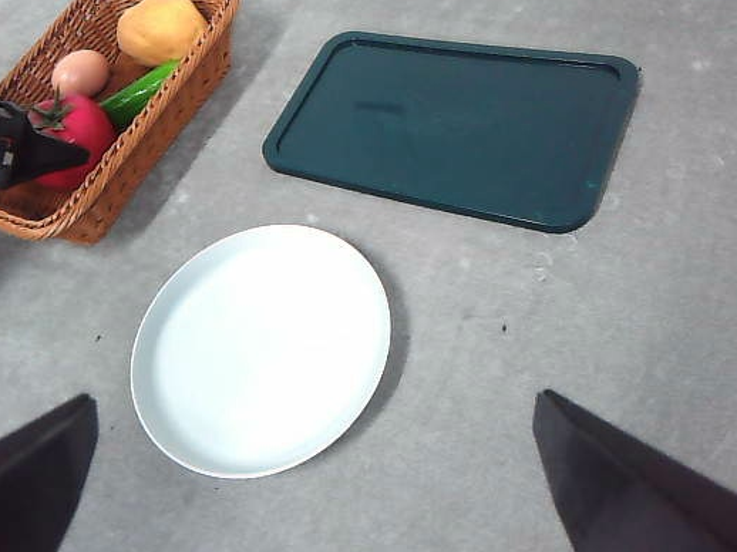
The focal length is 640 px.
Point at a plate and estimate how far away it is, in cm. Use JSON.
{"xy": [262, 346], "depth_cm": 44.6}
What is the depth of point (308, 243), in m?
0.472
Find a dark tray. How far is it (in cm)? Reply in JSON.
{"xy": [492, 133], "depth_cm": 49.1}
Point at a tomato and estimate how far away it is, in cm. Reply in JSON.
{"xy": [71, 118], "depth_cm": 53.2}
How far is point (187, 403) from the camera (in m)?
0.439
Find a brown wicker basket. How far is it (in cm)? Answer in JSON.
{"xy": [94, 22], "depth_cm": 65.7}
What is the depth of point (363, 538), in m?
0.367
